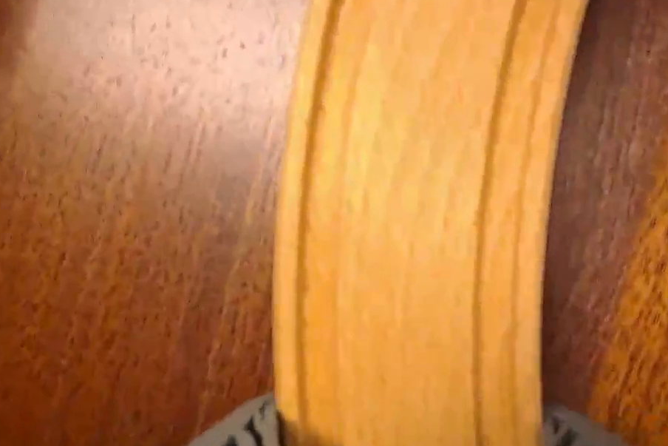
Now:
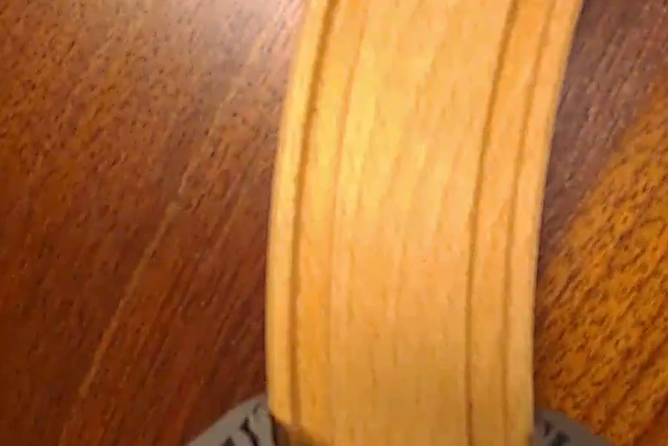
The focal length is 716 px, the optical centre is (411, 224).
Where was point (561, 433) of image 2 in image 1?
on the gripper
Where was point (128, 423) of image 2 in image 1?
out of view
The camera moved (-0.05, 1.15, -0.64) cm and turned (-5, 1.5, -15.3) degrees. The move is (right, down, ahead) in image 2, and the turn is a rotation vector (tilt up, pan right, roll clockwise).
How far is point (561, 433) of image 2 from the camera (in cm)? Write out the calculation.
Match in image 1: it moves with the camera, so can't triangulate
Depth by eye ≈ 10.9 cm
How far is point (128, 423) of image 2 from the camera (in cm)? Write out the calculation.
Match in image 1: out of view, so can't triangulate
Depth by eye ≈ 13.5 cm
